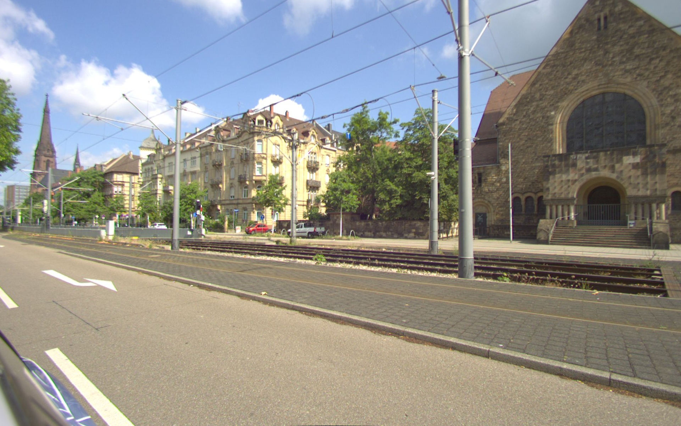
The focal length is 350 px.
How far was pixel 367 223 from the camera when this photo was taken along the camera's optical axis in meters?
35.9

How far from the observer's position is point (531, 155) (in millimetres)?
32173

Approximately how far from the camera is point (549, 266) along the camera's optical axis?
36.6 feet

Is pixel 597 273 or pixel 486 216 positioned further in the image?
pixel 486 216

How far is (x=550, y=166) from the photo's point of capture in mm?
28046

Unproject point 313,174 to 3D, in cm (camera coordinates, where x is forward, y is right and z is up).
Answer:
(6766, -417, 689)

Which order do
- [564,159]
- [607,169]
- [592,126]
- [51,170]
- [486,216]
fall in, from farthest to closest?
[51,170] → [486,216] → [592,126] → [564,159] → [607,169]

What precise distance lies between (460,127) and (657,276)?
6.63m

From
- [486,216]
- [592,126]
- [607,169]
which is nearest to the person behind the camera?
[607,169]

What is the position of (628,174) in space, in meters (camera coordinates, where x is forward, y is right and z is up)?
(24.91, 20.65, 2.56)

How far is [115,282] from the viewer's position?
327 inches

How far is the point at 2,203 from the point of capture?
197ft

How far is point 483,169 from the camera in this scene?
3497 centimetres

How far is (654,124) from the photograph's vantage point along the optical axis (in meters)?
27.0

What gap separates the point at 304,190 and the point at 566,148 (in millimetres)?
43338

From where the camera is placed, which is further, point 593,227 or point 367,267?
point 593,227

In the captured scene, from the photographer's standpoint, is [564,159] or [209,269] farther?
[564,159]

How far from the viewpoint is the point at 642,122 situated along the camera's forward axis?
91.1ft

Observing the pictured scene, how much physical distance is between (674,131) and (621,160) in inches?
203

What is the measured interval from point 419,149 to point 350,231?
10.8 m

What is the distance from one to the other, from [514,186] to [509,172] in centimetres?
574

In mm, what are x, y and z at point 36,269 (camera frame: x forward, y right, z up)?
(10813, -9133, -1727)

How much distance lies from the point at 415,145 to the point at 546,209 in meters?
13.2
